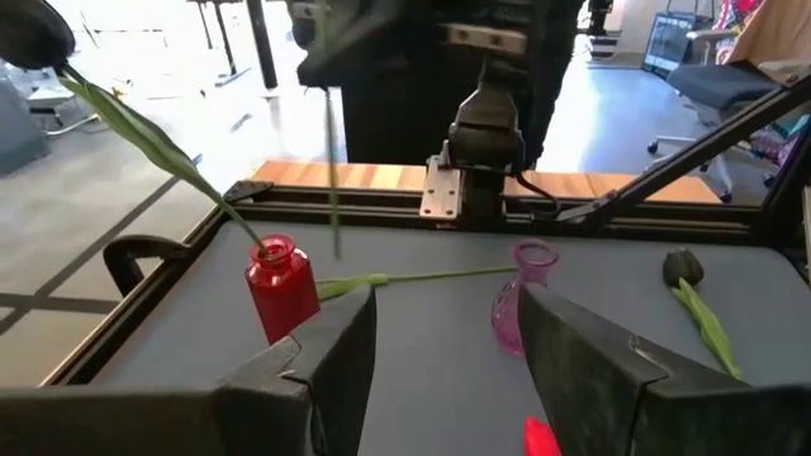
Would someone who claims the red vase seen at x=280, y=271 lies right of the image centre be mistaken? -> yes
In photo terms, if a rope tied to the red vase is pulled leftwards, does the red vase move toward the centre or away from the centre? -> away from the centre
